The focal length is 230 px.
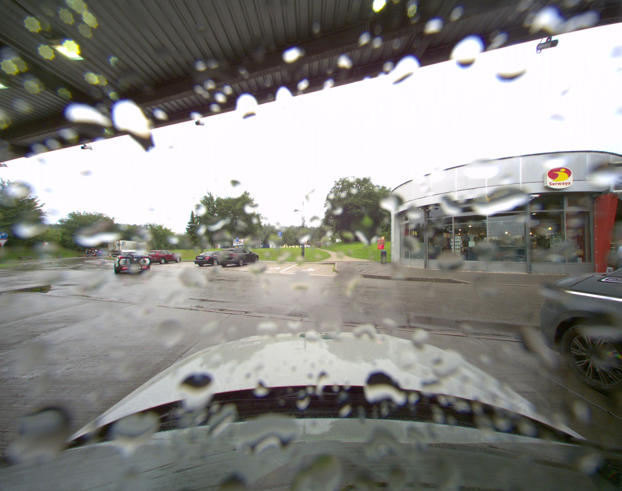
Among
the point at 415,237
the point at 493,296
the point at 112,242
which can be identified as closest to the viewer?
the point at 493,296

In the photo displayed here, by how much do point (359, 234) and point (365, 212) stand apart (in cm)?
714

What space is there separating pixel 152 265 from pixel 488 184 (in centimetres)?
1957

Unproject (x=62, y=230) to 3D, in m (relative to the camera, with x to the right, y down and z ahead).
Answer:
(-55.84, -2.94, 51.29)

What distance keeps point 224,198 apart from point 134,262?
126 ft

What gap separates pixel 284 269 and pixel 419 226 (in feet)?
44.0

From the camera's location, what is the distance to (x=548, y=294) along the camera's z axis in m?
2.90

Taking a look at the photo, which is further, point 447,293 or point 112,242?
point 112,242

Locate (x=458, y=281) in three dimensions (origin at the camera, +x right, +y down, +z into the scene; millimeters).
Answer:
(5726, 1464, 9282)

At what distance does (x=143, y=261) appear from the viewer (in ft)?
48.3

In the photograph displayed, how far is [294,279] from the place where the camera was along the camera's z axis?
1109 cm

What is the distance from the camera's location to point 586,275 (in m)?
2.53

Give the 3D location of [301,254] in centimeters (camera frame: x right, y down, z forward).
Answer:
(-167, 123, 2715)

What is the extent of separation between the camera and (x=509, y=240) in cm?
2590

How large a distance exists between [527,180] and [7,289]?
70.3 ft

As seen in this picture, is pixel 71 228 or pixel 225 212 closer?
pixel 225 212

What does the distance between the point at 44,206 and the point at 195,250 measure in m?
28.1

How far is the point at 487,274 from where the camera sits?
10509 mm

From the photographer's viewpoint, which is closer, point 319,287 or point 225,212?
point 319,287

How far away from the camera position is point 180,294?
7.69 meters

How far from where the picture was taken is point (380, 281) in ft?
31.9

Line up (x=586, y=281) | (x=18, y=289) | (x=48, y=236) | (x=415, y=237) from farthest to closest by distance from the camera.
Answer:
(x=48, y=236) > (x=415, y=237) > (x=18, y=289) > (x=586, y=281)

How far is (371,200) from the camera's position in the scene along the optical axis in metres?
40.5
